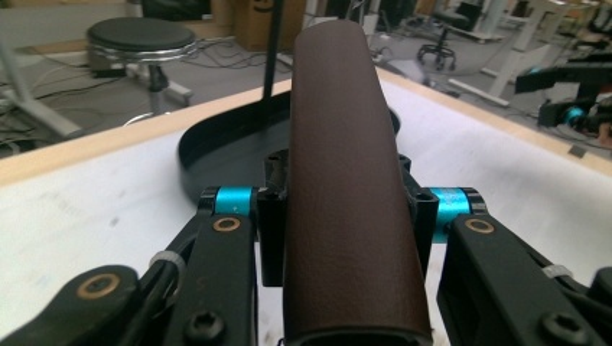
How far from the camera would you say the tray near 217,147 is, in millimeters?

350 millimeters

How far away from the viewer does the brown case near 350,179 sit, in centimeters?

7.5 centimeters

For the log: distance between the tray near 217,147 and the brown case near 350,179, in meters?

0.297 meters

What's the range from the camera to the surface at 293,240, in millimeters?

73 millimeters

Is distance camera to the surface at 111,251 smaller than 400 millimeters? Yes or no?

yes

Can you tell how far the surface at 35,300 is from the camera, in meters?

0.196 meters

